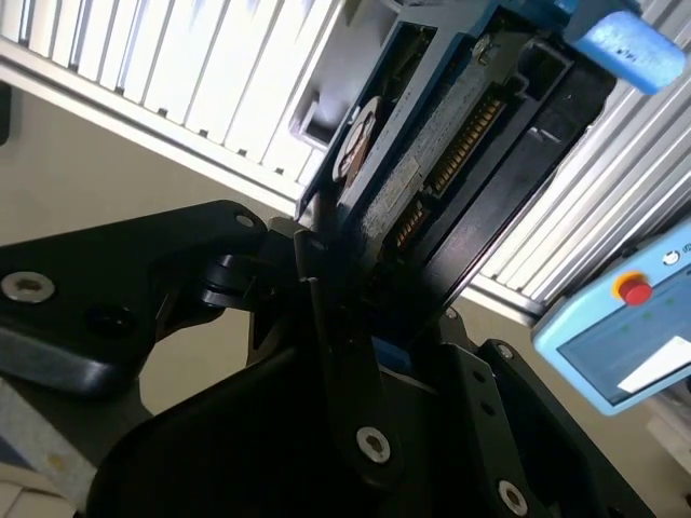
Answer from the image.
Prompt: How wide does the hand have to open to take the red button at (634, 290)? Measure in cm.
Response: 2.9

